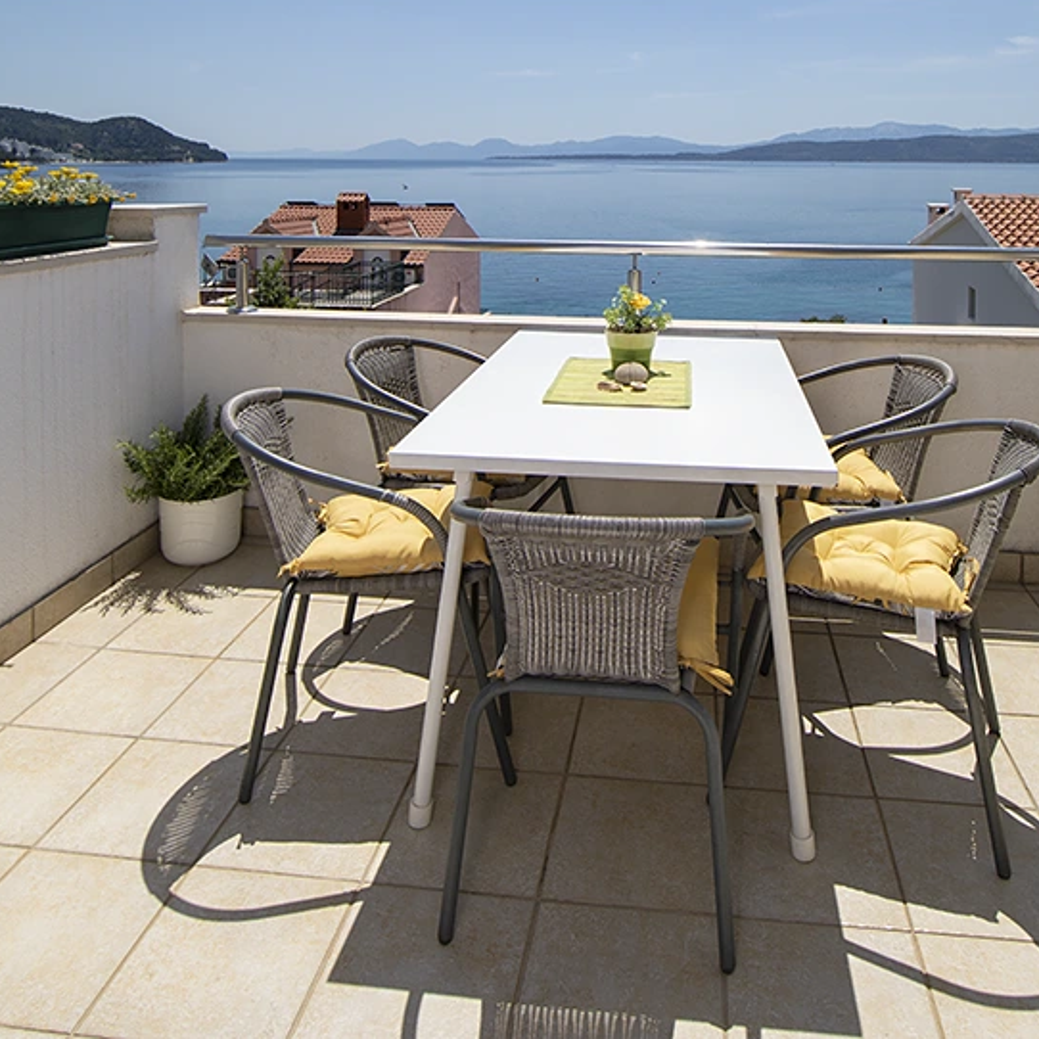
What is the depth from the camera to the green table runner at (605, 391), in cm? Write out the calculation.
Edges: (552, 380), (691, 386)
Physical span parallel to the image plane ≈ 34.6 cm
Span in the image = √((691 − 552)² + (386 − 380)²) = 139 px
Focal length ≈ 1030 px
Distance = focal length × physical span ÷ span in the image = 1030 × 34.6 ÷ 139 = 256.4 cm
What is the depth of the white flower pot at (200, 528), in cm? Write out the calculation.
Edges: (158, 526), (242, 526)
Physical span parallel to the image plane ≈ 27.7 cm
Span in the image = 242 − 158 = 84 px
Distance = focal length × physical span ÷ span in the image = 1030 × 27.7 ÷ 84 = 339.7 cm
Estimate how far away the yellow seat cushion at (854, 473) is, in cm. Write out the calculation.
Edges: (814, 497), (905, 497)
Physical span parallel to the image plane ≈ 23.9 cm
Span in the image = 905 − 814 = 91 px
Distance = focal length × physical span ÷ span in the image = 1030 × 23.9 ÷ 91 = 270.5 cm
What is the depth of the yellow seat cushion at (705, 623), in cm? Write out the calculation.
Edges: (706, 538), (722, 694)
Physical span parallel to the image plane ≈ 29.4 cm
Span in the image = √((722 − 706)² + (694 − 538)²) = 157 px
Distance = focal length × physical span ÷ span in the image = 1030 × 29.4 ÷ 157 = 192.9 cm
